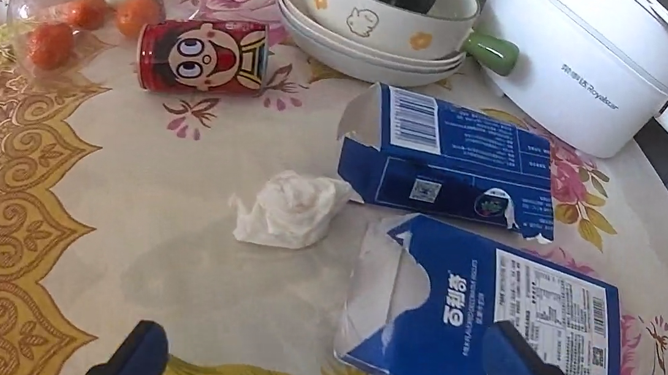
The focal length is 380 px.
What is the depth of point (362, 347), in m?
0.160
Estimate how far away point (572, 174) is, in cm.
29.5
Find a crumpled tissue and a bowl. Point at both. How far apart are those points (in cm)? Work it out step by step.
Crumpled tissue: at (292, 209), depth: about 17.7 cm
Bowl: at (390, 18), depth: about 23.1 cm
Offset across the image: about 14.7 cm
Depth offset = 23.1 - 17.7 = 5.4 cm
Distance = sqrt(offset across the image^2 + depth offset^2) = sqrt(14.7^2 + 5.4^2) = 15.7 cm
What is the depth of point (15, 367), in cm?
12.6
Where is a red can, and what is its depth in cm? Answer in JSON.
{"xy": [204, 58], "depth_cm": 21.2}
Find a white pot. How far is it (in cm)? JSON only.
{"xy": [595, 40], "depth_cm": 21.7}
